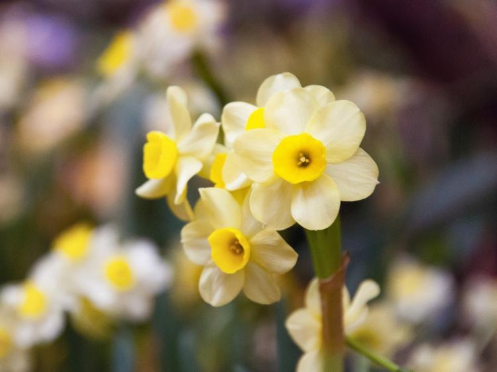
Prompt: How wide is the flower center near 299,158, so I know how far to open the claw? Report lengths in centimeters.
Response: Approximately 1.4 centimeters

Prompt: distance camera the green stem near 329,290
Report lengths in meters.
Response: Approximately 0.248 meters

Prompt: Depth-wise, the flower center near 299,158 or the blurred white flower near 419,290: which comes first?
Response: The flower center

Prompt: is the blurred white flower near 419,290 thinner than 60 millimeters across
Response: Yes

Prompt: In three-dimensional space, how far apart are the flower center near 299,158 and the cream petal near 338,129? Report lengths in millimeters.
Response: Approximately 13 millimeters

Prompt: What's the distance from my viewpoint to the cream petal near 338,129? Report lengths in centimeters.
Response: Approximately 23.7 centimeters

